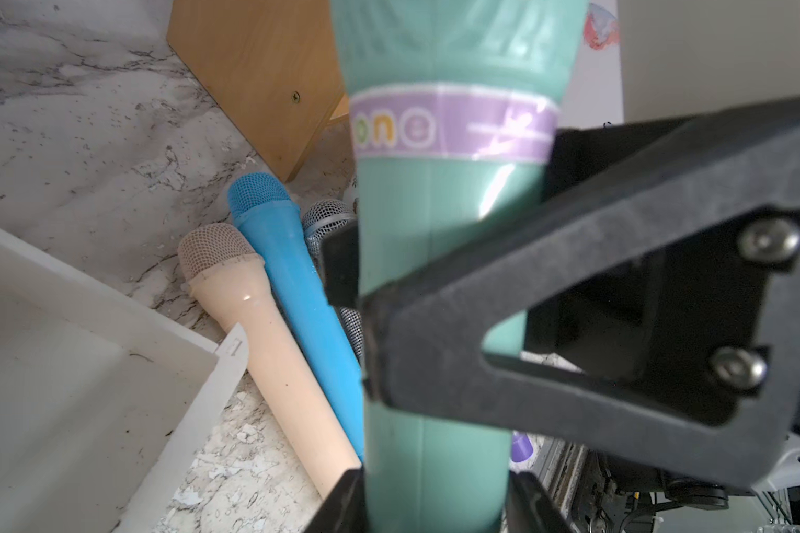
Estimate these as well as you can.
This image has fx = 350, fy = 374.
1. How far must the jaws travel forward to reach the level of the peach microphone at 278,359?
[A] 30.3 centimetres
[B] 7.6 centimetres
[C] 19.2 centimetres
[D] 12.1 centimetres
D
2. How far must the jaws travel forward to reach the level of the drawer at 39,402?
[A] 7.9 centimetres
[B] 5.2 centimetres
A
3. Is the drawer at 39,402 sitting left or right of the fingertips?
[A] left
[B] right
A
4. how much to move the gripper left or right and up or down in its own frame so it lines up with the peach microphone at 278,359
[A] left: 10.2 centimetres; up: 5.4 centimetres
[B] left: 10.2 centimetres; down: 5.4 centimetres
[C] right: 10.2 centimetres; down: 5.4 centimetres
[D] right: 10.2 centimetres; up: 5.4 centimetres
B
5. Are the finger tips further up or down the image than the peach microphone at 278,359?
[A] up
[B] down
B
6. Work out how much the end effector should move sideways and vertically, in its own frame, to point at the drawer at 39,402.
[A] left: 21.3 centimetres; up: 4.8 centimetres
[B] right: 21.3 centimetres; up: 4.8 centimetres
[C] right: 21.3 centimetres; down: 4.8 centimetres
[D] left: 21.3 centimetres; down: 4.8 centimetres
D
